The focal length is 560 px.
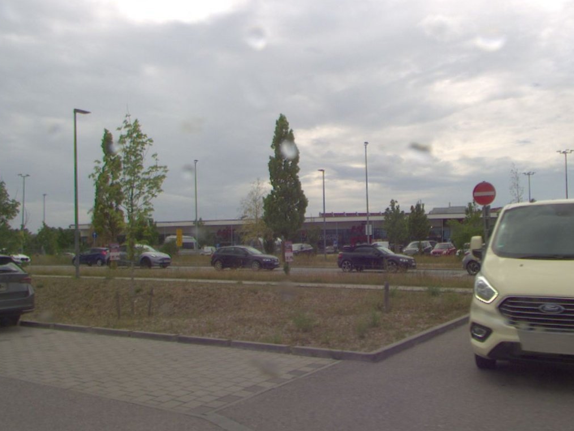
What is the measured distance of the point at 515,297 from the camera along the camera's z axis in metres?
5.43

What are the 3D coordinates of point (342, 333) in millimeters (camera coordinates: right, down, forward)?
(923, 1877, 9044)

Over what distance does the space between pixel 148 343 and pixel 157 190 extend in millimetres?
9267

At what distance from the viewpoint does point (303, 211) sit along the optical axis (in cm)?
2384

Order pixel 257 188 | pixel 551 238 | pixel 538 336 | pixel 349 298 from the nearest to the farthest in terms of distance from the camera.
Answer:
pixel 538 336 < pixel 551 238 < pixel 349 298 < pixel 257 188

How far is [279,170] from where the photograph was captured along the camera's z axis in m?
23.7

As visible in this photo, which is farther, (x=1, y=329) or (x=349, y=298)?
(x=349, y=298)

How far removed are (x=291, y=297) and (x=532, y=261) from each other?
35.2 ft

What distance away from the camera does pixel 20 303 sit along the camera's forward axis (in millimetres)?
10566

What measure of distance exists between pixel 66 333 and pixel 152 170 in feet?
23.6

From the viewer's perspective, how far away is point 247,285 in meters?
19.0

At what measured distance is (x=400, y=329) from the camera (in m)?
9.08

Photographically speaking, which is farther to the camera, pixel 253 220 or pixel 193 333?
pixel 253 220

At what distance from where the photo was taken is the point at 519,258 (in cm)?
580

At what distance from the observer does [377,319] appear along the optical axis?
384 inches

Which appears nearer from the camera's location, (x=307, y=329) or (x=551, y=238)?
(x=551, y=238)

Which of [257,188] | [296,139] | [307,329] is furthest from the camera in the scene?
[257,188]

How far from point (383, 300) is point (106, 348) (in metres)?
7.29

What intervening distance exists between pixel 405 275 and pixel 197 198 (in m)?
43.4

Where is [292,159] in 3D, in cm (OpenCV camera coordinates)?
(29, -227, 2400)

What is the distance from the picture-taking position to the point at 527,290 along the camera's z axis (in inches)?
214

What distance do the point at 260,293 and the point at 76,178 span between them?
11834 millimetres

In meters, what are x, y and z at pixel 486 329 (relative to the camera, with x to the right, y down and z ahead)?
(2.14, 1.17, 5.78)
